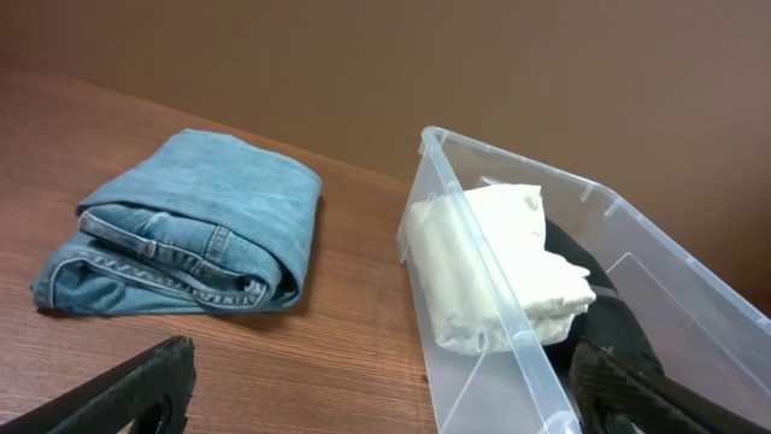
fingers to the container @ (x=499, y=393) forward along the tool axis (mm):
79
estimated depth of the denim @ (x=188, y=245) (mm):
281
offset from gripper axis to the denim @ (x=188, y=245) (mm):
left: 144, down: 70
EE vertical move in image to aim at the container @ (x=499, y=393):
down
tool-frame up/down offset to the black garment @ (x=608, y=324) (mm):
down: 157
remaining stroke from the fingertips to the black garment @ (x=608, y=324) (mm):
189
